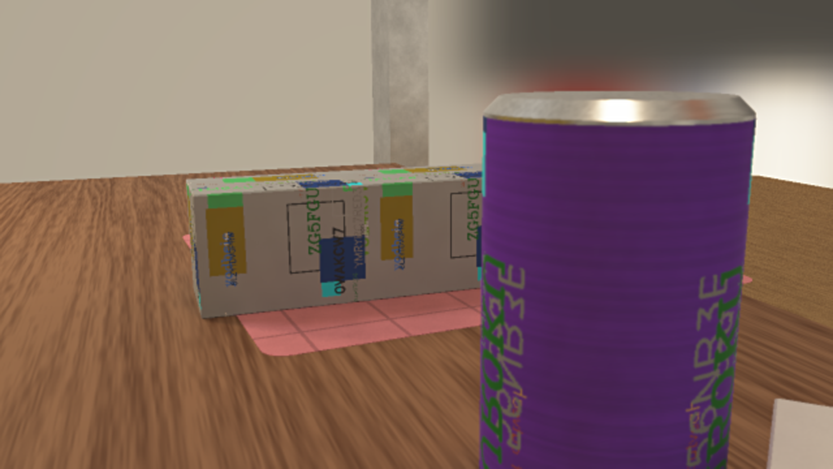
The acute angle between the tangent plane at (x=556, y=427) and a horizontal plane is 90°.
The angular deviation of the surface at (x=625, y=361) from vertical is 0°.
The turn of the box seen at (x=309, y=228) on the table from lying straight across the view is 20°.
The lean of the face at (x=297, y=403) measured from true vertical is 90°.
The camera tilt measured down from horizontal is 12°.
